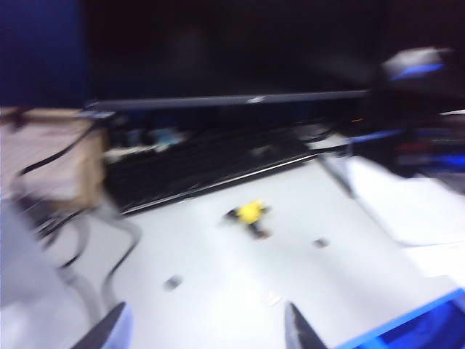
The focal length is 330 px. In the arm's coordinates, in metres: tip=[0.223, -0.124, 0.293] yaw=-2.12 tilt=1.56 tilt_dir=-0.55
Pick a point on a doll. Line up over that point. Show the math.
Doll: at (250, 211)
Going straight down, the gripper lands: below the picture
Offset right in the picture ≈ 0.040 m
Offset up in the picture ≈ 0.380 m
Picture right, in the arm's axes = (cos(yaw), sin(yaw)) = (cos(-2.12), sin(-2.12)) = (-0.522, -0.853)
Picture up, in the arm's axes = (-sin(yaw), cos(yaw)) = (0.853, -0.522)
Move = offset right * picture right + offset up * picture up = 0.040 * (-0.522, -0.853) + 0.380 * (0.853, -0.522) = (0.303, -0.232) m
New position = tip + move = (0.223, -0.124) + (0.303, -0.232) = (0.526, -0.356) m
Length of the move = sqrt(0.303^2 + (-0.232)^2) = 0.382 m
Already lined up (within 0.02 m)? 0.382 >= 0.02, so no
